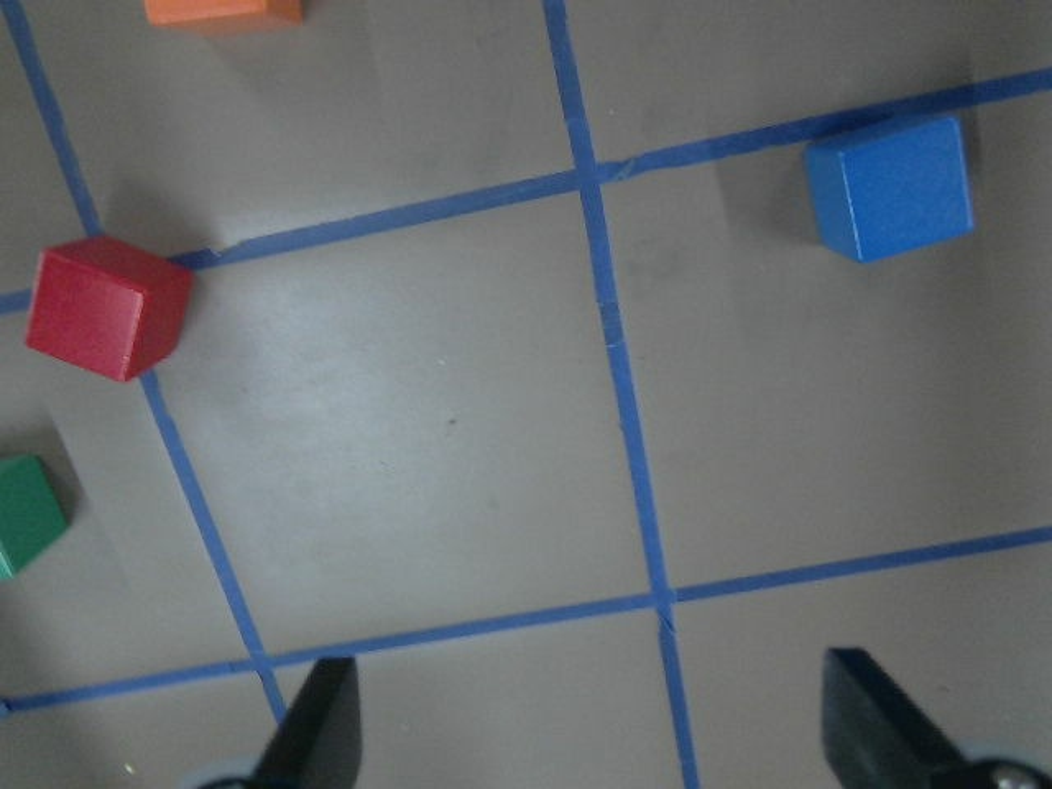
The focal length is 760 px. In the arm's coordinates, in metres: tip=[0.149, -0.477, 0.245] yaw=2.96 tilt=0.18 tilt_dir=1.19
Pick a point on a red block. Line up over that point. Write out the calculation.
Red block: pixel (107, 311)
Going straight down, the gripper lands at: (570, 377)
Error right in the picture ≈ -0.211 m
Error up in the picture ≈ 0.046 m
Picture right, in the arm's axes = (cos(yaw), sin(yaw)) = (cos(2.96), sin(2.96)) = (-0.984, 0.181)
Picture up, in the arm's axes = (-sin(yaw), cos(yaw)) = (-0.181, -0.984)
Move = error right × picture right + error up × picture up = -0.211 × (-0.984, 0.181) + 0.046 × (-0.181, -0.984) = (0.199, -0.083) m
New position = tip + move = (0.149, -0.477) + (0.199, -0.083) = (0.348, -0.560) m
Distance to move = √(0.199² + (-0.083)²) = 0.216 m
Lined up already (within 0.02 m)? 0.216 ≥ 0.02, so no
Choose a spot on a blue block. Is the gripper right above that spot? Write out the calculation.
Blue block: pixel (890, 181)
Going straight down, the gripper lands at: (570, 377)
Error right in the picture ≈ 0.131 m
Error up in the picture ≈ 0.098 m
Picture right, in the arm's axes = (cos(yaw), sin(yaw)) = (cos(2.96), sin(2.96)) = (-0.984, 0.181)
Picture up, in the arm's axes = (-sin(yaw), cos(yaw)) = (-0.181, -0.984)
Move = error right × picture right + error up × picture up = 0.131 × (-0.984, 0.181) + 0.098 × (-0.181, -0.984) = (-0.147, -0.073) m
New position = tip + move = (0.149, -0.477) + (-0.147, -0.073) = (0.002, -0.550) m
Distance to move = √((-0.147)² + (-0.073)²) = 0.164 m
Lined up (within 0.02 m)? 0.164 ≥ 0.02, so no
